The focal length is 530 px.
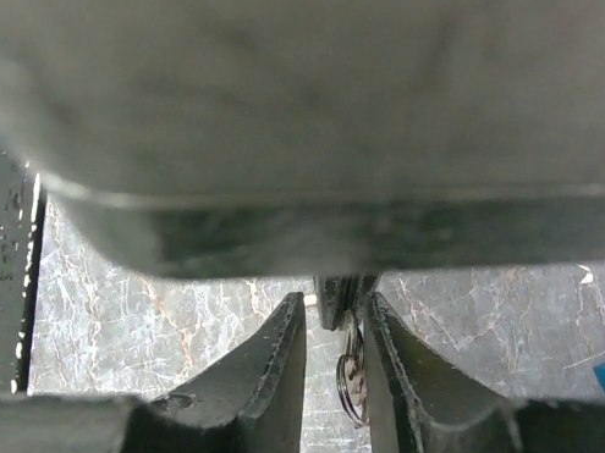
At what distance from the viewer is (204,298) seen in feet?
1.040

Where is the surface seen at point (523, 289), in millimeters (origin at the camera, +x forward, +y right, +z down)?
(303, 131, 38)

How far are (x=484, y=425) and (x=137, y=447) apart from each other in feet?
0.076

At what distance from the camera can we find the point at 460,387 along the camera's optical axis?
0.079m

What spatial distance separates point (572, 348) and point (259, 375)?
267 millimetres

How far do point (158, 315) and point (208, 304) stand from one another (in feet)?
0.100

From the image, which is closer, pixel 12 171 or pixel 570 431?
pixel 570 431

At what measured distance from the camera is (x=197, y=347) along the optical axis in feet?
1.024

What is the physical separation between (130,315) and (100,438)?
303 mm

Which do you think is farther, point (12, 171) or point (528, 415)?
point (12, 171)

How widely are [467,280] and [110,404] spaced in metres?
0.294

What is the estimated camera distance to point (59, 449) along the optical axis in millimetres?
33

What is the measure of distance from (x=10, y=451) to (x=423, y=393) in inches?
2.27

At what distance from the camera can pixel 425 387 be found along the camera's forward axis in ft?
0.260

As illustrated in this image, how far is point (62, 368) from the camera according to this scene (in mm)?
316

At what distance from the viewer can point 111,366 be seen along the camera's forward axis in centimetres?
31.4

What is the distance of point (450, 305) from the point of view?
304 millimetres

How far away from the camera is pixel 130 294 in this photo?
1.056 ft

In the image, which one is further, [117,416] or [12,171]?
[12,171]

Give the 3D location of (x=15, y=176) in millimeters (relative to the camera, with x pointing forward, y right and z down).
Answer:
(344, -179, -31)

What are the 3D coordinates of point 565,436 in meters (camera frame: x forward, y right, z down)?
(0.031, 0.016, 0.013)
